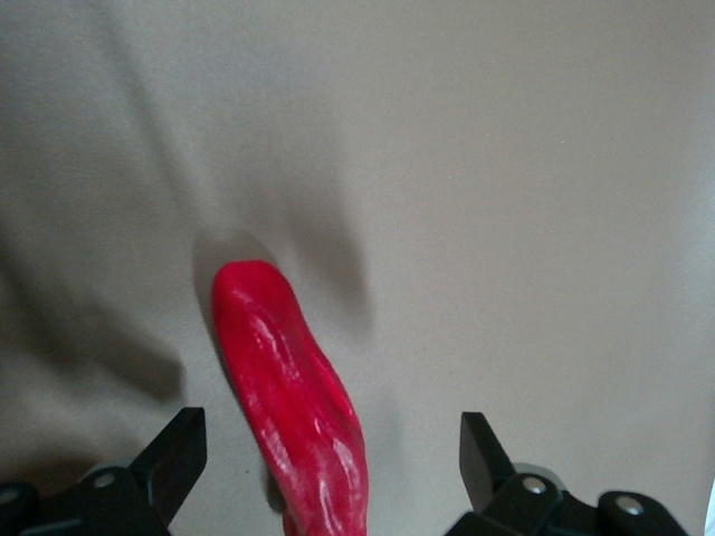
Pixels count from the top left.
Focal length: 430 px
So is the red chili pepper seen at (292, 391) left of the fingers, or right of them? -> left
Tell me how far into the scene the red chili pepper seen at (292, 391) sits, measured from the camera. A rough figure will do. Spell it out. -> fourteen centimetres
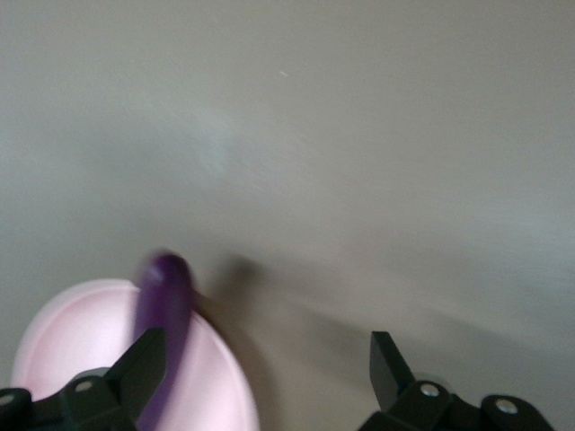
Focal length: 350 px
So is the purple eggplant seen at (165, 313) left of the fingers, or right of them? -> left
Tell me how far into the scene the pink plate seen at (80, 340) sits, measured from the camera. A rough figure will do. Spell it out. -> twenty-eight centimetres
